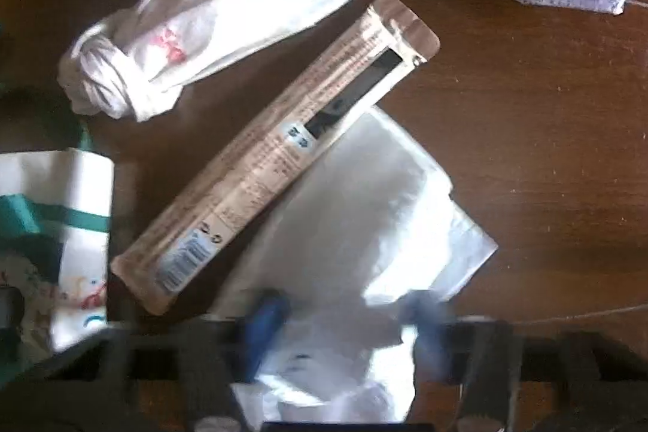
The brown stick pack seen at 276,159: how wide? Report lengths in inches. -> Around 1.1 in
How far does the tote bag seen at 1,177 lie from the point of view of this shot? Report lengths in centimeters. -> Around 13.9 cm
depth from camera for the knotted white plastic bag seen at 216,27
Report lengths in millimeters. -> Around 136 mm
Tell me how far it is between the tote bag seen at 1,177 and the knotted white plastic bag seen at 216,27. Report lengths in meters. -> Around 0.108 m
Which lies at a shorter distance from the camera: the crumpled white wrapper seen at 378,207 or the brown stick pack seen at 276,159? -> The crumpled white wrapper
